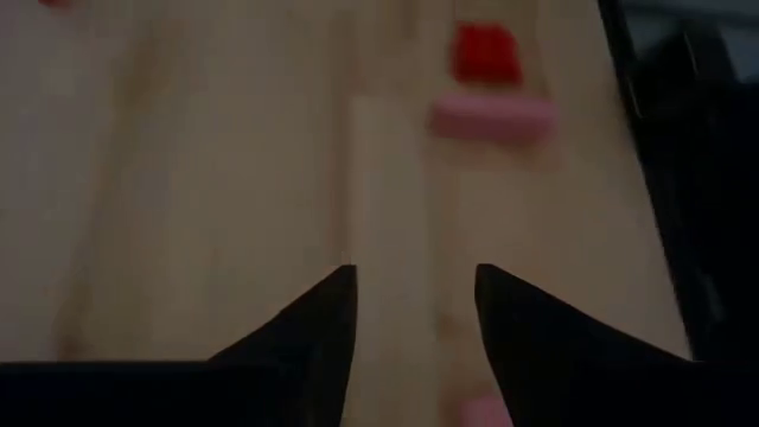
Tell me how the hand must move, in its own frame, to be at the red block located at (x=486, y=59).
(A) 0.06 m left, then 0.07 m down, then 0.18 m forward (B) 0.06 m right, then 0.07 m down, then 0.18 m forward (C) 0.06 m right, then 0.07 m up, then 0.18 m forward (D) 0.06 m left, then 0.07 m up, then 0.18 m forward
(C) 0.06 m right, then 0.07 m up, then 0.18 m forward
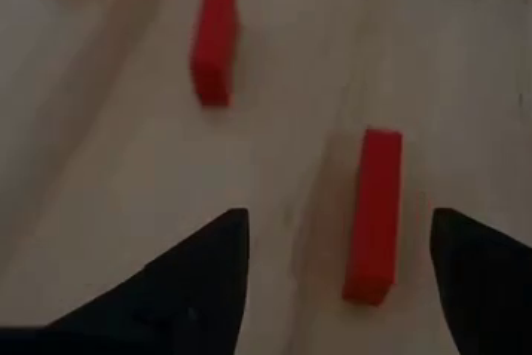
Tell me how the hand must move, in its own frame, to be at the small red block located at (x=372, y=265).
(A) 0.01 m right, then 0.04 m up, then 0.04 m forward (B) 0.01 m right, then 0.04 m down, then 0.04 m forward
(B) 0.01 m right, then 0.04 m down, then 0.04 m forward
